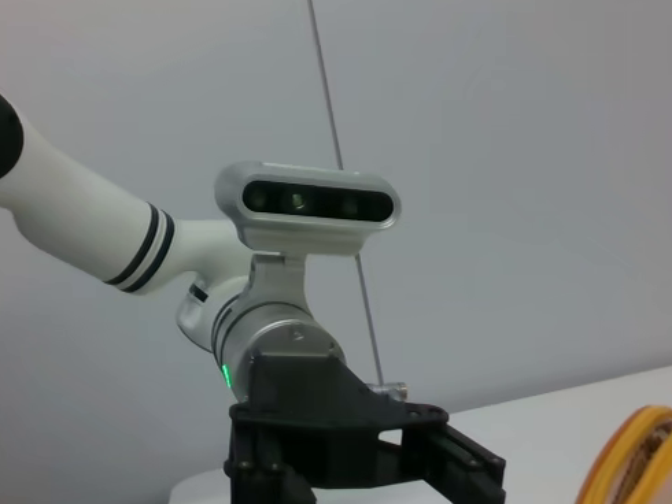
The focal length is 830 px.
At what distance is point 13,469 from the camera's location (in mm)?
764

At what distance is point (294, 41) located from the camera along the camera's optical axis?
2.463 ft

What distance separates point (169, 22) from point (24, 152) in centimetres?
34.3

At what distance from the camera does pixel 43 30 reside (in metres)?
0.723

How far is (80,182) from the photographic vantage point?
0.445 meters

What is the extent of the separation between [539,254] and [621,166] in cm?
11.6

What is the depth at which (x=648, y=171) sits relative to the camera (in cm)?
81.4

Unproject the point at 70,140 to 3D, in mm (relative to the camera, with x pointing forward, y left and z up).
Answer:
(734, 234, 99)

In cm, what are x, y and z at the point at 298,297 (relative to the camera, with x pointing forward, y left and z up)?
(42.4, 1.9, -2.4)

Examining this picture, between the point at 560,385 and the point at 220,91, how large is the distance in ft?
1.423

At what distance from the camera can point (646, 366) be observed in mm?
833

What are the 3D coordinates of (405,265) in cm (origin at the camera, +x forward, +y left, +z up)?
(78.8, -6.6, -1.2)

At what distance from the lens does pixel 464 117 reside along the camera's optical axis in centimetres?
78.1

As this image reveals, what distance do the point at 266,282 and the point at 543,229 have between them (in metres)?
0.451

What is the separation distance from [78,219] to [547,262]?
1.648 ft

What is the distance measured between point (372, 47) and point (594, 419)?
38.5cm

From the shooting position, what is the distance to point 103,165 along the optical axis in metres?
0.740

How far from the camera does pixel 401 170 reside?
2.551 ft
